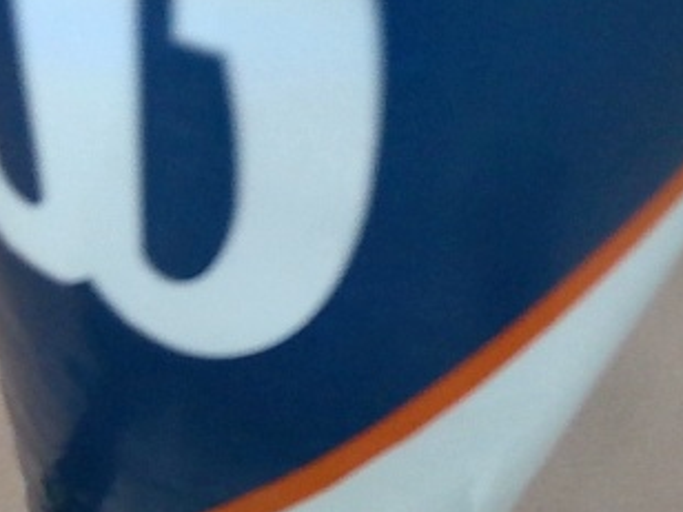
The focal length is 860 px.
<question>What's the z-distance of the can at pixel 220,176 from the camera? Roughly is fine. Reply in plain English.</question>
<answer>The can at pixel 220,176 sits 0.08 m from the camera.</answer>
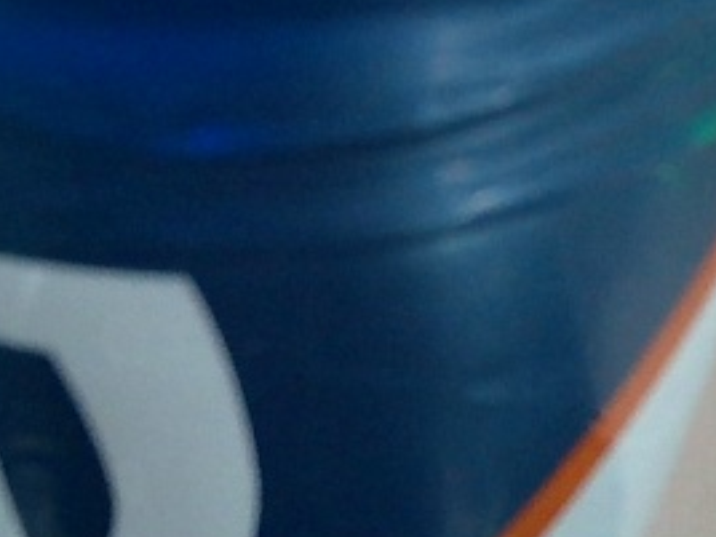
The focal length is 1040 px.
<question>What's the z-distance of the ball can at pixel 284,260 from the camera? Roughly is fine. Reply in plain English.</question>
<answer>The ball can at pixel 284,260 sits 0.15 m from the camera.</answer>
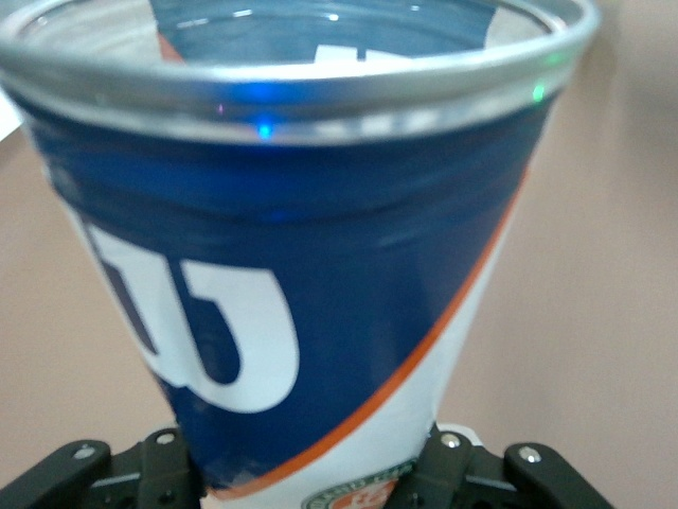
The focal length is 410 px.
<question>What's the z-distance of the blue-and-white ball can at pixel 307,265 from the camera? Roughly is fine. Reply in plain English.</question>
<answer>The blue-and-white ball can at pixel 307,265 sits 0.08 m from the camera.</answer>
